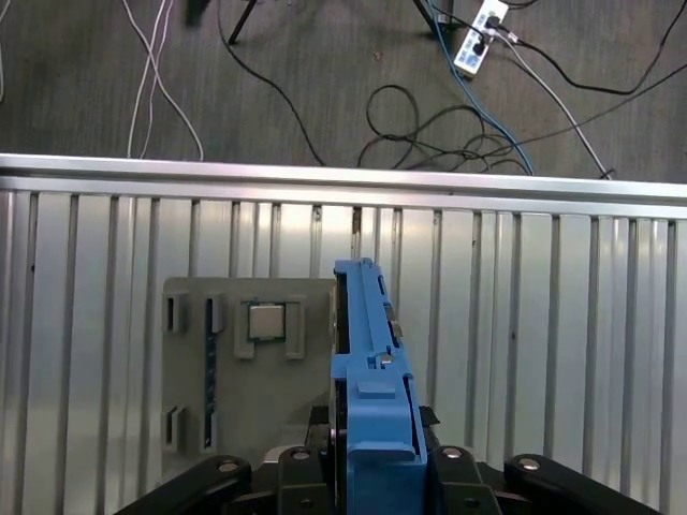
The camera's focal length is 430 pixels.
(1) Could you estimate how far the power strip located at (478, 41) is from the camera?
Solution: Roughly 1.257 meters from the viewpoint.
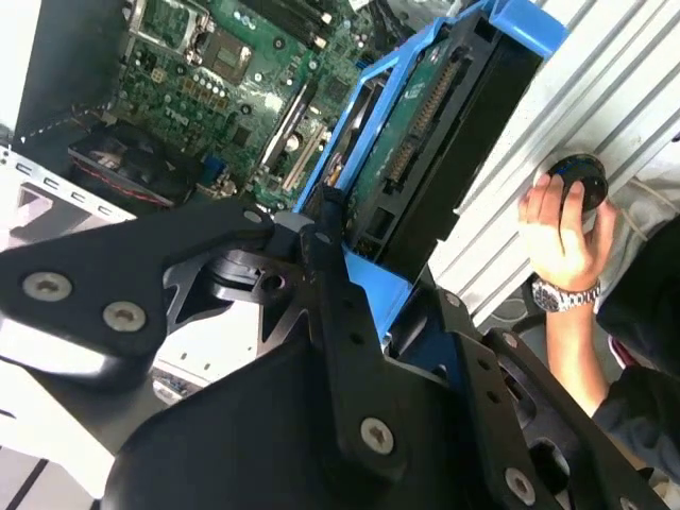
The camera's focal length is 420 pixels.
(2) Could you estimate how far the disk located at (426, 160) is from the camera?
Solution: Roughly 0.121 meters from the viewpoint.
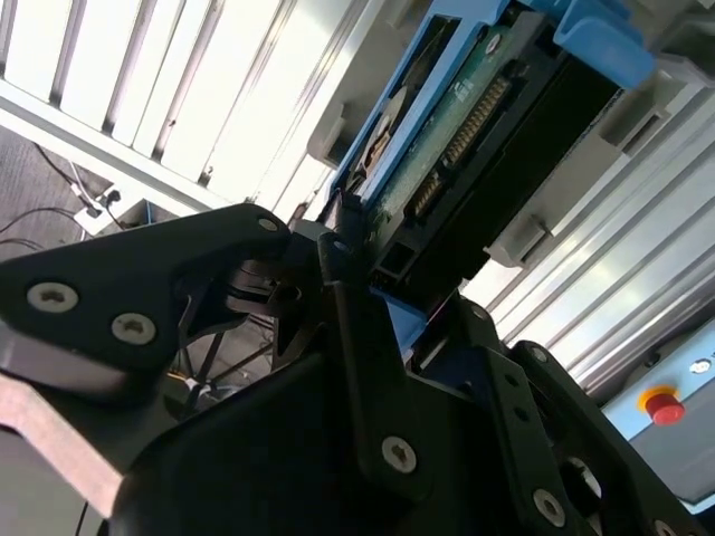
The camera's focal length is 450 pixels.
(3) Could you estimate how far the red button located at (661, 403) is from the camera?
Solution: Roughly 0.408 meters from the viewpoint.
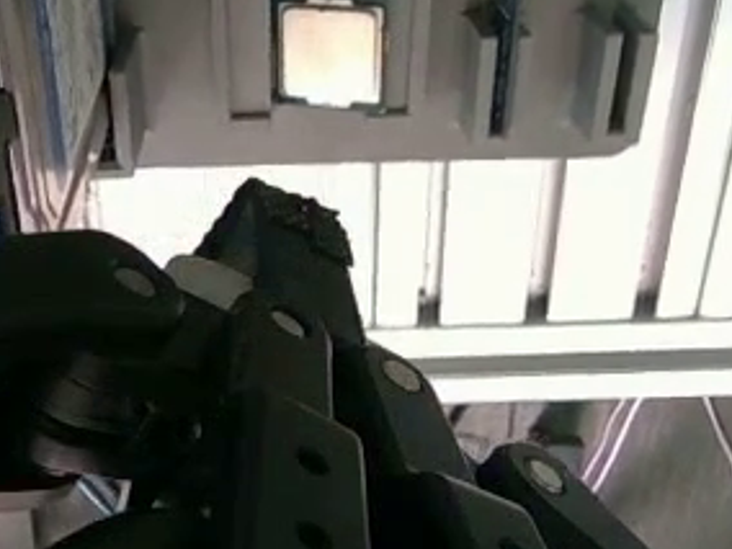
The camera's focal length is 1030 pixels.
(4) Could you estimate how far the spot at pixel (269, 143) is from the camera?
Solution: Roughly 0.338 meters from the viewpoint.
